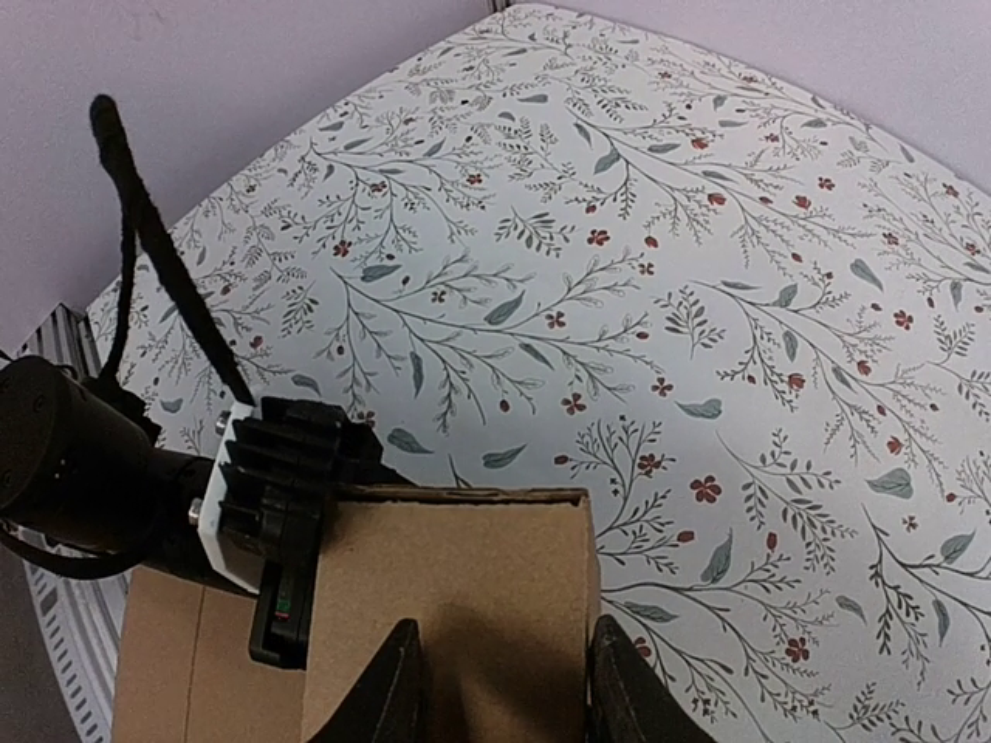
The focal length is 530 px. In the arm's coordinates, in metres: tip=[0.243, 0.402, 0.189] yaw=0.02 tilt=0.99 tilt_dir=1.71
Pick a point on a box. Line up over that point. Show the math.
Box: pixel (493, 568)
Going straight down, the gripper lands at: (504, 641)
Error right in the image ≈ -0.002 m
Error up in the image ≈ 0.015 m
Image right, in the arm's axes = (cos(yaw), sin(yaw)) = (cos(0.02), sin(0.02)) = (1.000, 0.020)
Image up, in the arm's axes = (-sin(yaw), cos(yaw)) = (-0.020, 1.000)
Move = error right · image right + error up · image up = -0.002 · (1.000, 0.020) + 0.015 · (-0.020, 1.000) = (-0.002, 0.015) m
Goal = tip + move = (0.243, 0.402) + (-0.002, 0.015) = (0.241, 0.417) m
Length of the move = √((-0.002)² + 0.015²) = 0.015 m
Already lined up (within 0.02 m)? 0.015 < 0.02, so yes
